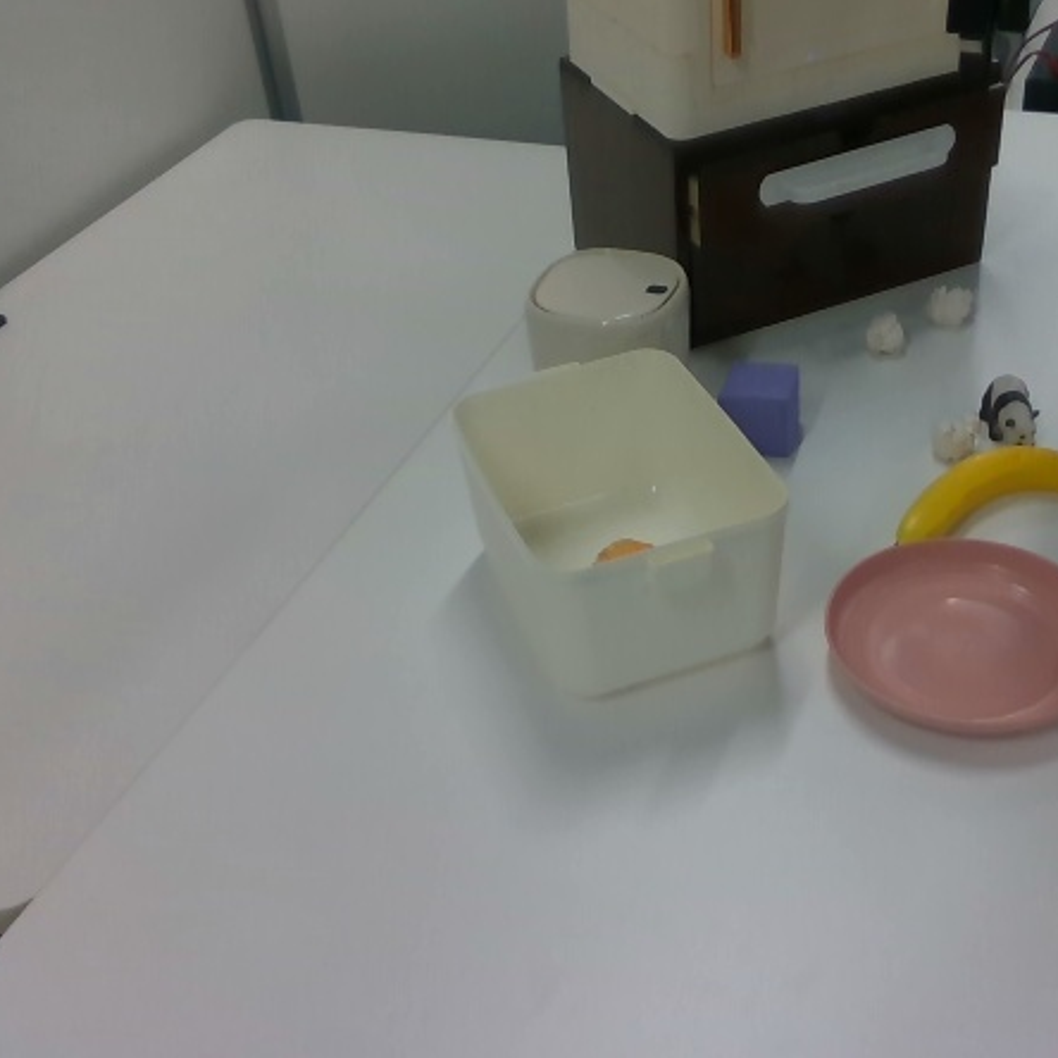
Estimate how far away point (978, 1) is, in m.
0.967
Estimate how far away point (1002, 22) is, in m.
1.089
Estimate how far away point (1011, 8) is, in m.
1.079
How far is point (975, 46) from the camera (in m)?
1.004
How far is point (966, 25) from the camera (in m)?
0.982
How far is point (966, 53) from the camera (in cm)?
101.1
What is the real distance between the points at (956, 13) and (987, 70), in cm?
5.4
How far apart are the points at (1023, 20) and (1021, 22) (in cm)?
0.3
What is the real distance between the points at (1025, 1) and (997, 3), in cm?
9.3
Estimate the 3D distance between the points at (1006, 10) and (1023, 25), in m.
0.016
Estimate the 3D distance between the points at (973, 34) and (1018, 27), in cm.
12.5
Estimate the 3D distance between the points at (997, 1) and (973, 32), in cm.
3.2
